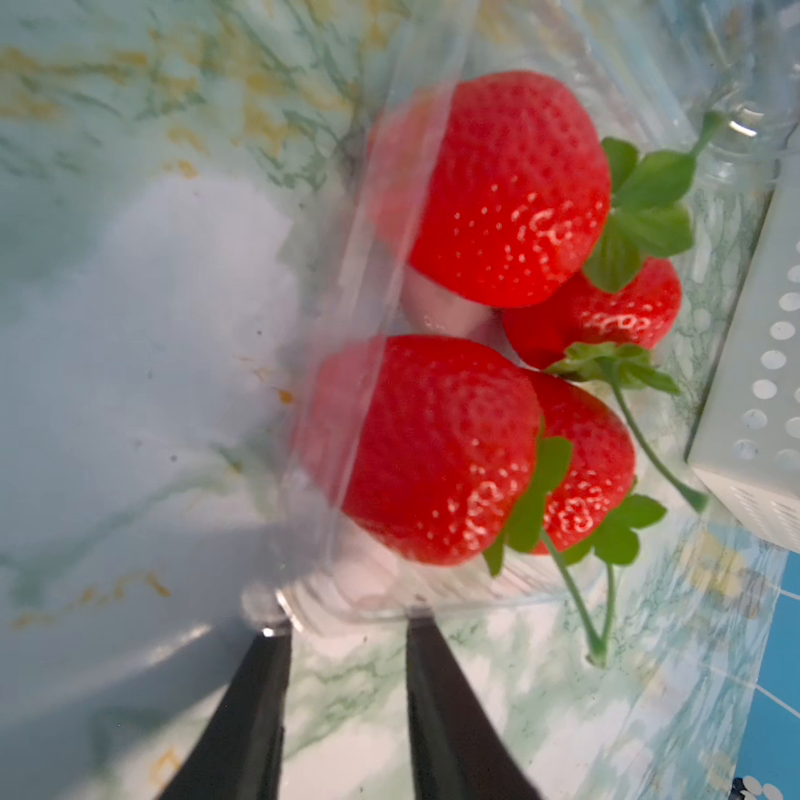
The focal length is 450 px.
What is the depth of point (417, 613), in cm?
12.5
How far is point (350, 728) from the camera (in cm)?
11.6
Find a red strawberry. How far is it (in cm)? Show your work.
Location: (581, 315)
Opposite edges: (507, 336), (681, 295)
Apparent size = √((681 - 507)² + (336 - 295)²) = 179 px
Physical size ≈ 4.5 cm
Depth = focal length × physical size / apparent size = 450 × 4.5 / 179 = 11.3 cm
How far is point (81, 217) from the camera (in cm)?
6.4
